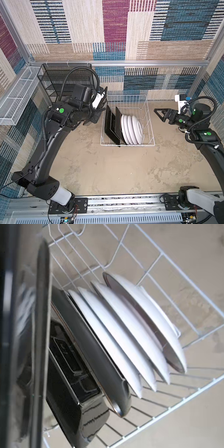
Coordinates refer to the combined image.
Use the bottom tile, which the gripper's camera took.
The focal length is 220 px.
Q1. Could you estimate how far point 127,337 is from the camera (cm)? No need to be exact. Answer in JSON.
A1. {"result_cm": 32}

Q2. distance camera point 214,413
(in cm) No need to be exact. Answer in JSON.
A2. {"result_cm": 50}

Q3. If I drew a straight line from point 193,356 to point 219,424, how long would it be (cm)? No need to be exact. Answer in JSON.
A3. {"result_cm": 12}

